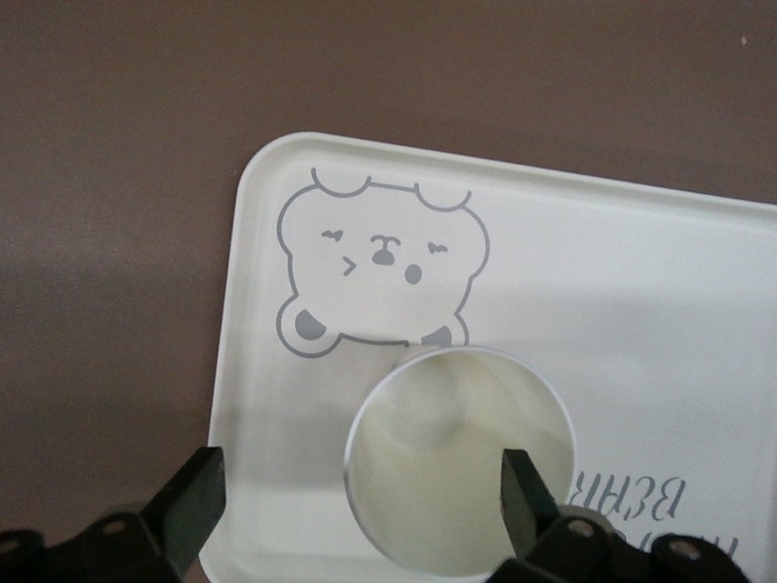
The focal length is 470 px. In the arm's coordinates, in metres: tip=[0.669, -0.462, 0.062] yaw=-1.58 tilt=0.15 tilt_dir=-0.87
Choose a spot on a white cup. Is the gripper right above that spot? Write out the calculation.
White cup: pixel (455, 456)
Going straight down, the gripper lands at: (362, 474)
Error right in the picture: about 0.045 m
Error up in the picture: about -0.012 m (measured parallel to the ground, though from here the point appears above the landing spot)
Picture right, in the arm's axes = (cos(yaw), sin(yaw)) = (cos(-1.58), sin(-1.58)) = (-0.009, -1.000)
Picture up, in the arm's axes = (-sin(yaw), cos(yaw)) = (1.000, -0.009)
Move = error right * picture right + error up * picture up = 0.045 * (-0.009, -1.000) + (-0.012) * (1.000, -0.009) = (-0.012, -0.045) m
Target = tip + move = (0.669, -0.462) + (-0.012, -0.045) = (0.657, -0.507) m
Length of the move = sqrt((-0.012)^2 + (-0.045)^2) = 0.047 m
Lined up (within 0.02 m)? 0.047 >= 0.02, so no
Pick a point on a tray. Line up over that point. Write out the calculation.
Tray: pixel (631, 292)
Going straight down, the gripper lands at: (362, 474)
Error right in the picture: about 0.143 m
Error up in the picture: about 0.063 m
Picture right, in the arm's axes = (cos(yaw), sin(yaw)) = (cos(-1.58), sin(-1.58)) = (-0.009, -1.000)
Picture up, in the arm's axes = (-sin(yaw), cos(yaw)) = (1.000, -0.009)
Move = error right * picture right + error up * picture up = 0.143 * (-0.009, -1.000) + 0.063 * (1.000, -0.009) = (0.062, -0.144) m
Target = tip + move = (0.669, -0.462) + (0.062, -0.144) = (0.731, -0.606) m
Length of the move = sqrt(0.062^2 + (-0.144)^2) = 0.157 m
Already lined up (within 0.02 m)? 0.157 >= 0.02, so no
